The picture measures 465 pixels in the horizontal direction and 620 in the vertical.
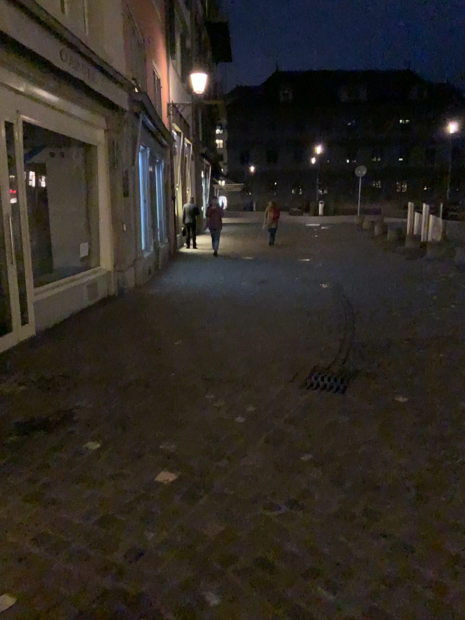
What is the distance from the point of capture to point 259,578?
1889 mm

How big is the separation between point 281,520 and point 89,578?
0.84 metres

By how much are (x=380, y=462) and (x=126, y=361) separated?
8.64ft

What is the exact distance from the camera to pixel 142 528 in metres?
2.22

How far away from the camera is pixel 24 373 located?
4.36 metres

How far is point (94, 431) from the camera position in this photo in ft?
10.6

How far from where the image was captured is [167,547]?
2.09m

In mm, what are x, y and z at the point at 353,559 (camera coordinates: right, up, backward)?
(479, -1006, -2018)

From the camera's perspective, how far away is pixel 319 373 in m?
4.51

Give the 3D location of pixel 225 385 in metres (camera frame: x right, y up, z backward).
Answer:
(-0.05, -0.66, -4.16)

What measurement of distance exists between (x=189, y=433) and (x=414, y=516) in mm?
1417

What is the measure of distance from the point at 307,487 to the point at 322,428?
0.78 metres

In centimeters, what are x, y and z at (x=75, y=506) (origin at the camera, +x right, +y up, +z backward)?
(-73, -94, -239)

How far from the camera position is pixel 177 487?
2.57 meters

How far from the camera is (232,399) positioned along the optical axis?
384 cm

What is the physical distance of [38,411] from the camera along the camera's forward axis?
355cm

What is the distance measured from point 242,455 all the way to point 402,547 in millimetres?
1056
